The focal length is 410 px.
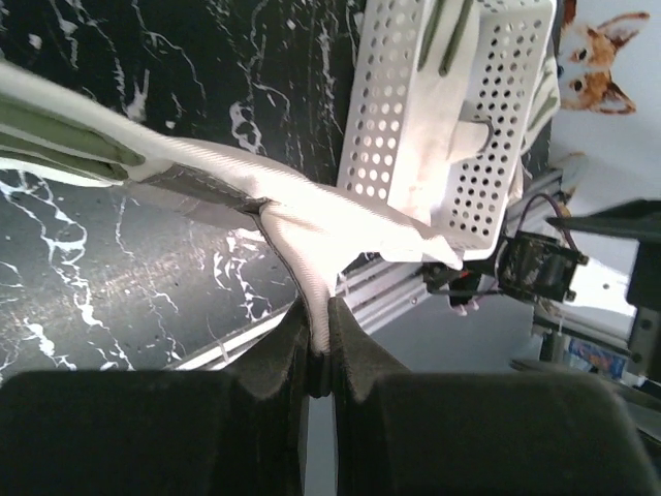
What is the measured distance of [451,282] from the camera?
0.60m

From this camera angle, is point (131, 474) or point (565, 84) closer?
point (131, 474)

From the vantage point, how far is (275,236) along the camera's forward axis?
5.54 inches

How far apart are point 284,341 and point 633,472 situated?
0.07m

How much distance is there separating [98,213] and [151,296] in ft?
0.26

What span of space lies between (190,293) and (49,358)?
0.11m

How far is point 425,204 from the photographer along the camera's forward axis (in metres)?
0.48

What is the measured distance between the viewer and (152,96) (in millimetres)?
290

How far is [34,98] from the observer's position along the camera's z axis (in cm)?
10.1

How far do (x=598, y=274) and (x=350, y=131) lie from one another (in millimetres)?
335

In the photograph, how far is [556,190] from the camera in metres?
0.76

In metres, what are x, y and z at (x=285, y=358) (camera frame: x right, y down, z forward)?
(-0.008, 0.023, 0.086)

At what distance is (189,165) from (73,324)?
239mm

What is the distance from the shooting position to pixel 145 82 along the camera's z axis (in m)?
0.28

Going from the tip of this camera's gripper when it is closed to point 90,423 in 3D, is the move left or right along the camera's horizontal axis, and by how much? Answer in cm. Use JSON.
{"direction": "left", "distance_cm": 1.8}

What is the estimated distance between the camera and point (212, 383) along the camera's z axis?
0.03 m

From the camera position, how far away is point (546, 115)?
0.62 meters

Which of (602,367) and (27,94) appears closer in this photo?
(27,94)

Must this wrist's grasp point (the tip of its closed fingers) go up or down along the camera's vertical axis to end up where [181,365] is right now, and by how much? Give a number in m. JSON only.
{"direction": "down", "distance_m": 0.084}

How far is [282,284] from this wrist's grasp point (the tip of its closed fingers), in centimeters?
26.6

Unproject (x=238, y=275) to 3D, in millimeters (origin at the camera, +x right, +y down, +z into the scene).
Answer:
(-78, 22, 375)

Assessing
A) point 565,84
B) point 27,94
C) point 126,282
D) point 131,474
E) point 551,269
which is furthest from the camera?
point 565,84

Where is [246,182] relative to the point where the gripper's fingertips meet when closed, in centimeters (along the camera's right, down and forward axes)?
(-2.4, -4.1, -1.8)

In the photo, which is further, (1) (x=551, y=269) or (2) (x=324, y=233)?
(1) (x=551, y=269)

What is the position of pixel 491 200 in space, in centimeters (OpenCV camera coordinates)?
(20.5, -6.2, 49.1)

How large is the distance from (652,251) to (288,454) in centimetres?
24.7

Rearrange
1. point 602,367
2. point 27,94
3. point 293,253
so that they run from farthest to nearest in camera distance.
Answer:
point 602,367 → point 293,253 → point 27,94
